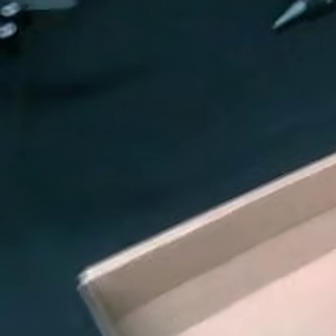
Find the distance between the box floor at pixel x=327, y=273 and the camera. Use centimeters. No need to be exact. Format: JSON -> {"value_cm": 31}
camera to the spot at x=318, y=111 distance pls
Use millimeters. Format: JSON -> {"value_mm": 372}
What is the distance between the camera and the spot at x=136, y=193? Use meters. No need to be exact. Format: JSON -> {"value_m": 0.35}
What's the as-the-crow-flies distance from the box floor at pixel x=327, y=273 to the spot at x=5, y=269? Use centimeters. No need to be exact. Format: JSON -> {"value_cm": 15}
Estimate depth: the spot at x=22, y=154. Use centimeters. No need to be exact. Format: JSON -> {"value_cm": 37}
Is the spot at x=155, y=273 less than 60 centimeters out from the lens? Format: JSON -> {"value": true}
